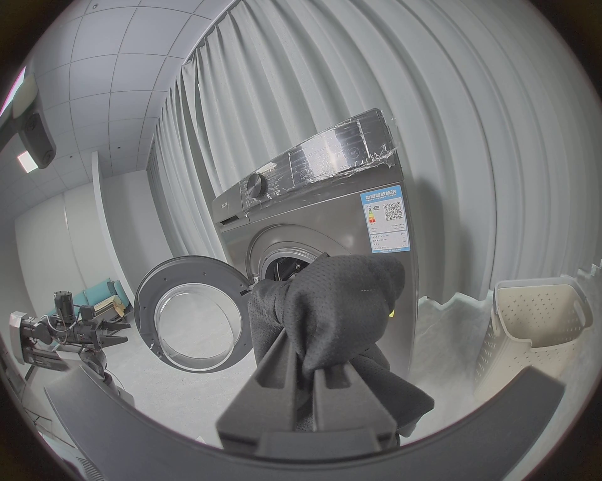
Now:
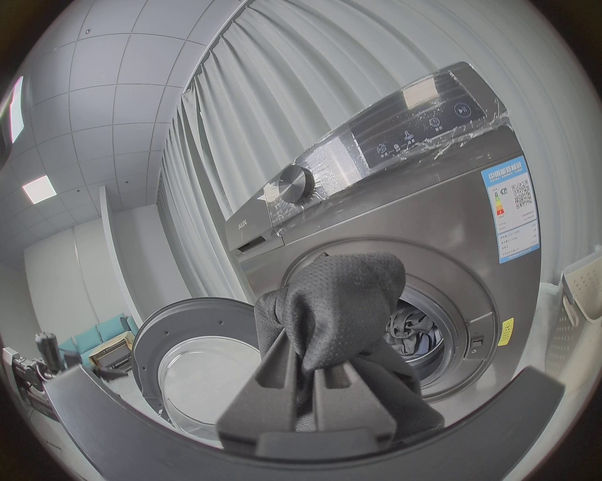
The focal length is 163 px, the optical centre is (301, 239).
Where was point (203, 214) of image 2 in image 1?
[193, 185]
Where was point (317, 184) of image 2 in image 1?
[269, 187]
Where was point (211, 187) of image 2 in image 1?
[202, 159]
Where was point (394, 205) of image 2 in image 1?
[309, 208]
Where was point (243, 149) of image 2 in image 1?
[235, 128]
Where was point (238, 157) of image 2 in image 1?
[230, 135]
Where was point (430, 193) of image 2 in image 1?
[329, 203]
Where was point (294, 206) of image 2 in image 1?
[256, 199]
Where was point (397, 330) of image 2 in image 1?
hidden
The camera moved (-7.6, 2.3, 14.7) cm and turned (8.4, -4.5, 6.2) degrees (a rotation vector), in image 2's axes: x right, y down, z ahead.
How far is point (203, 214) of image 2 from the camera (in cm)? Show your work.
Match in image 1: (193, 185)
Lens distortion: too large to triangulate
Estimated depth ≈ 142.3 cm
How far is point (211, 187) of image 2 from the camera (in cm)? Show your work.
Match in image 1: (202, 159)
Lens distortion: too large to triangulate
Estimated depth ≈ 135.7 cm
